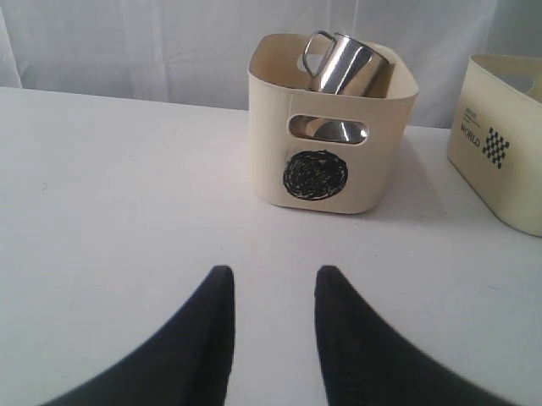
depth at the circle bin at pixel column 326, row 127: 43 cm
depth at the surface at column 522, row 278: 41 cm
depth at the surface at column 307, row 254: 41 cm
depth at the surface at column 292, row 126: 41 cm
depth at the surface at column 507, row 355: 33 cm
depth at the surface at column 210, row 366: 8 cm
